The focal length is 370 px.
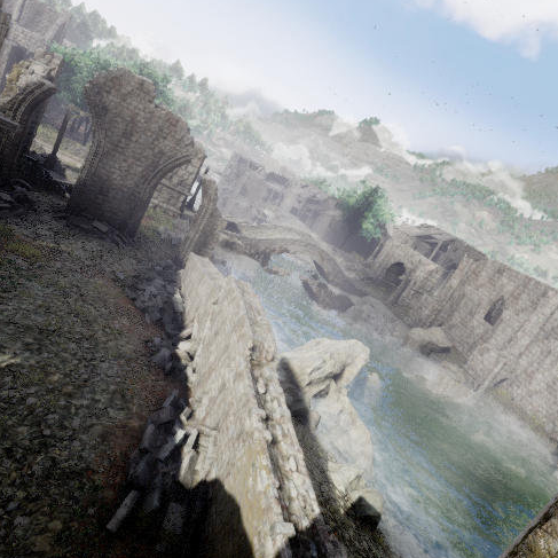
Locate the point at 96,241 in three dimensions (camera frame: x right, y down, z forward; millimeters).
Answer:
(-8557, -1826, 17512)

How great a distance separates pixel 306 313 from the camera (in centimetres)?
3343

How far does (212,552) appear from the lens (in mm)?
6002

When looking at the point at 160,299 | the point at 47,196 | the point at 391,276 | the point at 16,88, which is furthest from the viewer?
the point at 391,276

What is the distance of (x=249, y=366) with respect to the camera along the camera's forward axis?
7.80 meters

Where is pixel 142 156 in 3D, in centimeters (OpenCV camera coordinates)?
(-678, -616, 1824)

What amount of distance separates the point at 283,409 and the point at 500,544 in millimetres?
16599

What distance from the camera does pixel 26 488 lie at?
6.26 metres

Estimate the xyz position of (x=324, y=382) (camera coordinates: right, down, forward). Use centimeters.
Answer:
(218, 480, 1744)

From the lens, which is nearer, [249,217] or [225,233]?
[225,233]

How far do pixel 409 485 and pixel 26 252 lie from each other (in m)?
18.7

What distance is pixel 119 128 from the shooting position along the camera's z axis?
17.4 meters

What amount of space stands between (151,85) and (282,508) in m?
17.9

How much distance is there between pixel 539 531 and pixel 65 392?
8.79 m

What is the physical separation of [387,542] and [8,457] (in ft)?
34.0

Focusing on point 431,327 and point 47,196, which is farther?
point 431,327

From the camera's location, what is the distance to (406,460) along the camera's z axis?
1931 centimetres

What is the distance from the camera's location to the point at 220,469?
6.84 meters

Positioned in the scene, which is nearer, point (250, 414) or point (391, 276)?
point (250, 414)

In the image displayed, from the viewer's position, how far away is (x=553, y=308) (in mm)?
30105

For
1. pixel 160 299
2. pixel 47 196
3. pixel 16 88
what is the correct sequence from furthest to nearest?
pixel 16 88 → pixel 47 196 → pixel 160 299

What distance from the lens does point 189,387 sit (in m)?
10.7

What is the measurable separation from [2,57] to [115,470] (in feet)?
126
